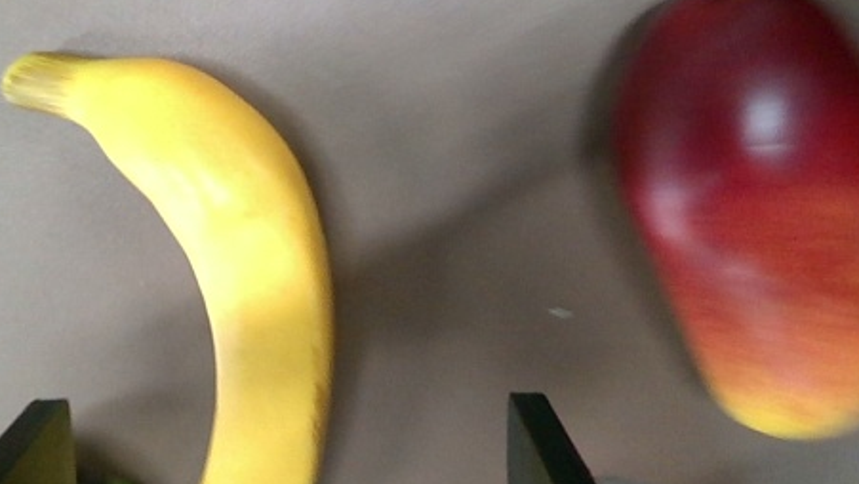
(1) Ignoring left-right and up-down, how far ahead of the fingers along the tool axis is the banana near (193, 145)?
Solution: Looks like 3.6 centimeters.
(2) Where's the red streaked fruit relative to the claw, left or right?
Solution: Looks like right.
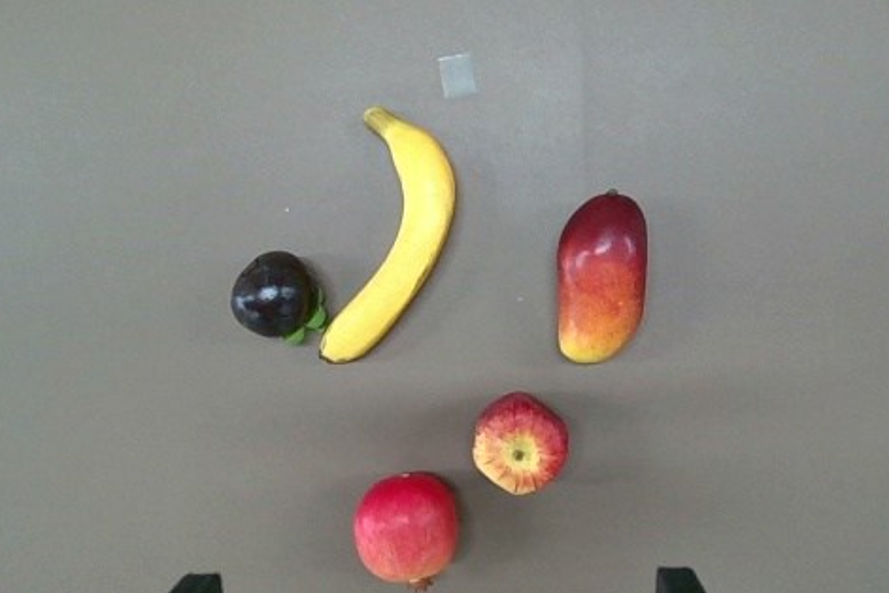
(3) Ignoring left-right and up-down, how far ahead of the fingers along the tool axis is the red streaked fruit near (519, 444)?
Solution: Looks like 34.2 centimeters.
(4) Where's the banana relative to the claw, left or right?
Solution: Looks like left.
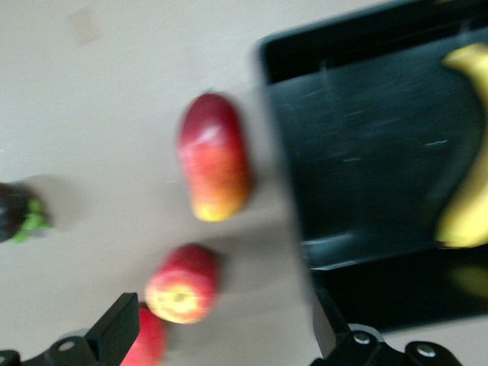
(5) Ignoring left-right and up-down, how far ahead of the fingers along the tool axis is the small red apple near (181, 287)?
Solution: Looks like 11.3 centimeters.
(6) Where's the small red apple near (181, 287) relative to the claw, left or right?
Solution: Looks like left.
